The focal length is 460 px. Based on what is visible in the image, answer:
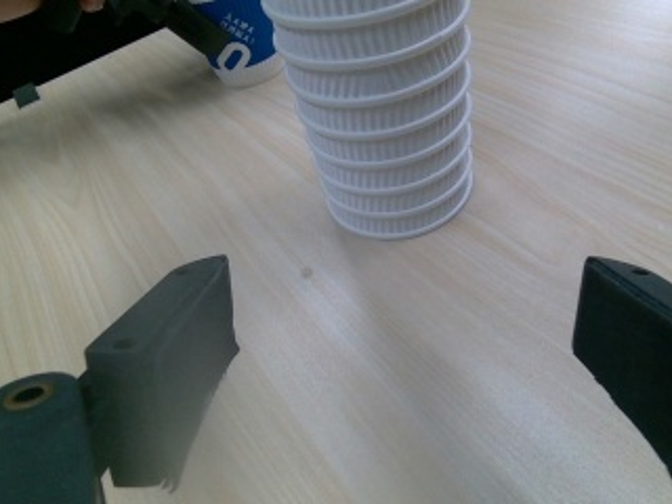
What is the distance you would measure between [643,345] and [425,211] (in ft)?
0.459

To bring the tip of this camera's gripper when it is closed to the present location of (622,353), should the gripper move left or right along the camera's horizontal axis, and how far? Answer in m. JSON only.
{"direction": "right", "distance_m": 0.038}

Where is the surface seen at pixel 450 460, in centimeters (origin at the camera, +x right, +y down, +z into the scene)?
(3.9, 7.0, 15.1)

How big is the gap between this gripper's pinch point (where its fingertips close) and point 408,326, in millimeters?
82

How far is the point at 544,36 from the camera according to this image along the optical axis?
31.7 cm

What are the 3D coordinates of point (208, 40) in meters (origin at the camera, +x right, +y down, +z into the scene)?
(-0.089, -0.149, 0.326)

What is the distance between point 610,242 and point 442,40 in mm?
114

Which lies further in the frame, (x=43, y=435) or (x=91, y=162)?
(x=91, y=162)

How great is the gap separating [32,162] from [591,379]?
400mm

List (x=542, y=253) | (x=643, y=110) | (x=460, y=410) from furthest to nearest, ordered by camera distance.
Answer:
1. (x=643, y=110)
2. (x=542, y=253)
3. (x=460, y=410)

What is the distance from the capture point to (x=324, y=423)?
171 mm

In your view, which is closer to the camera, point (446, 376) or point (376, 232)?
point (446, 376)

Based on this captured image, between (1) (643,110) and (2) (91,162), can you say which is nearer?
(1) (643,110)

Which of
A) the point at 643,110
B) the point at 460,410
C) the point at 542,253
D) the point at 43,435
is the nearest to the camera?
the point at 43,435

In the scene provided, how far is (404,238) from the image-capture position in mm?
220

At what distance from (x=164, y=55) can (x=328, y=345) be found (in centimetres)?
37.8

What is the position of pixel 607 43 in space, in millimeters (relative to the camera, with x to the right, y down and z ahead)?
(183, -141, 294)

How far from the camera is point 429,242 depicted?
0.216 metres

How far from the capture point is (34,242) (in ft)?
0.955

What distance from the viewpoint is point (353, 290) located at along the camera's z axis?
20.8 centimetres

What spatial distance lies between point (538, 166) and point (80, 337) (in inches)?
9.67

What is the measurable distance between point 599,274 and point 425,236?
0.438ft

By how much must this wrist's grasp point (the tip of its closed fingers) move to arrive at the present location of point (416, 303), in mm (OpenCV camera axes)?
(20, 16, 84)

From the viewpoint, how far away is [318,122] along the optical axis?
18.7 cm

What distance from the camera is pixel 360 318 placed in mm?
197

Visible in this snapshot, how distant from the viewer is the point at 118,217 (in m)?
0.288

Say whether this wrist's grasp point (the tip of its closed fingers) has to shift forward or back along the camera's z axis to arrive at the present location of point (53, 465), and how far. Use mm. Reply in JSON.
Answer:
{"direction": "back", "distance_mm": 61}
